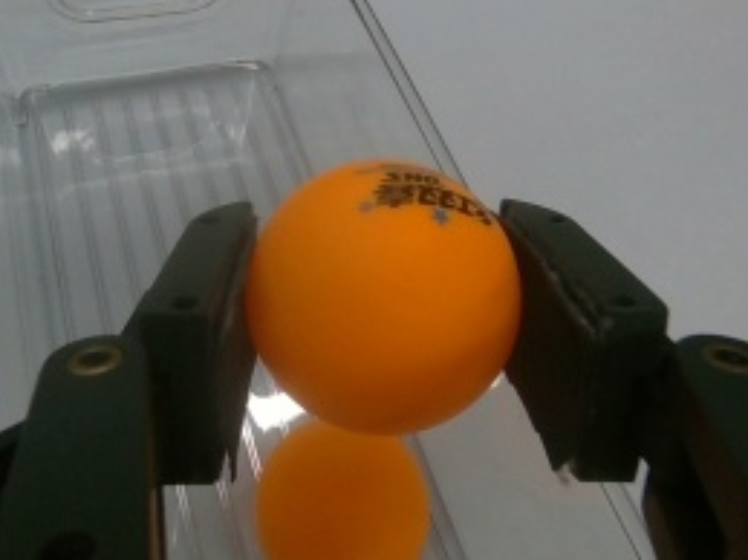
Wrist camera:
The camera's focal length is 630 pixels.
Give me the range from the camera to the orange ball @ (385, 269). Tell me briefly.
Looks like 6.6 cm.
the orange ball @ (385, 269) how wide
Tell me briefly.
roughly 3.4 cm
